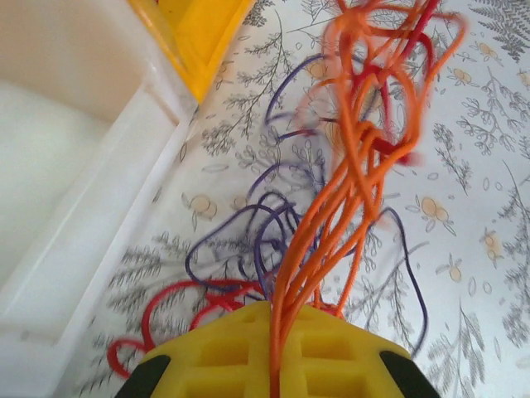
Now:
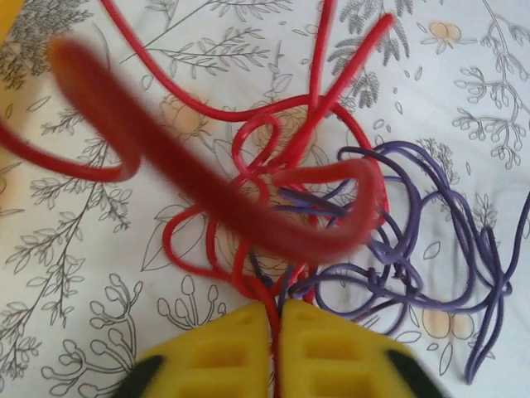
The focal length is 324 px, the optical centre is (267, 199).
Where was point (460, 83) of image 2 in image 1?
[465, 104]
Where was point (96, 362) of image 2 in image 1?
[260, 160]
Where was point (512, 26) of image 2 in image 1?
[501, 86]
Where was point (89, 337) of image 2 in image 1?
[258, 148]
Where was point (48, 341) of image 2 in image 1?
[239, 143]
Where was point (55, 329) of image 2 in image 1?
[243, 139]
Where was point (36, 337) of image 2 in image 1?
[234, 139]
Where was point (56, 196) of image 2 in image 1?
[249, 82]
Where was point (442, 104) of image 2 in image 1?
[453, 110]
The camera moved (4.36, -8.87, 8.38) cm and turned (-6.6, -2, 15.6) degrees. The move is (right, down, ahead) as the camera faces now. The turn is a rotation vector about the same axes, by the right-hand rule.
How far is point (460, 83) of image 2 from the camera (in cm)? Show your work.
Match in image 1: (465, 104)
Lens distortion: small
Corrected for the turn = (465, 104) rotated by (6.6, 2, -15.6) degrees = (451, 3)
Parallax in y = 3 - 83 = -80 px
Pixels from centre = 3 - 199 = -196 px
Depth = (focal length × move down - pixels from centre × move ahead) / parallax = (324 × (-8.87) - (-196) × 8.38) / (-80) = (-2873.88 - (-1642.48)) / (-80) = -1231.4 / (-80) = 15.4 cm
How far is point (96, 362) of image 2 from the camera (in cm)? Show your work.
Match in image 1: (260, 160)
Lens distortion: small
Corrected for the turn = (260, 160) rotated by (6.6, 2, -15.6) degrees = (256, 124)
Parallax in y = 124 - 362 = -238 px
Pixels from centre = 124 - 199 = -75 px
Depth = (focal length × move down - pixels from centre × move ahead) / parallax = (324 × (-8.87) - (-75) × 8.38) / (-238) = (-2873.88 - (-628.5)) / (-238) = -2245.38 / (-238) = 9.4 cm
